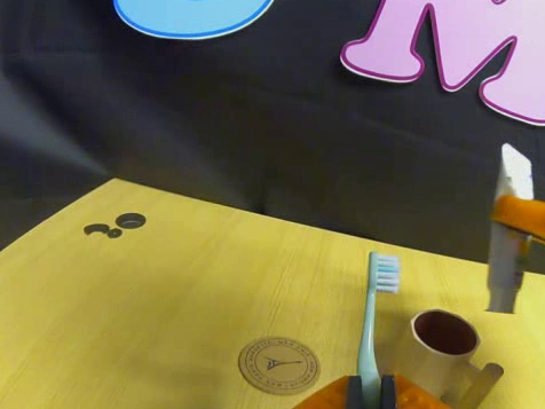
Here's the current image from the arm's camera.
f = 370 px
Distance of the surface at (173,314) from the lens? Give it in m.
Answer:
0.449
What distance is the surface at (257,193) from the camera at? Give it in m.
Answer:
0.687
Where along the depth axis is the surface at (488,61), counting from the camera? Give it in m.
Answer:
0.416
Please determine how far apart the surface at (405,344) and the surface at (540,168) are. Give it in m.
Answer:
0.412
The surface at (540,168) farther than the surface at (405,344) by? Give it in m.
Answer:
0.150
Is the separation between the surface at (400,249) and the camera under 0.3 m?
Answer:
No
Determine whether the surface at (410,209) is positioned at a distance of less than 0.3 m from the camera.
Answer:
No
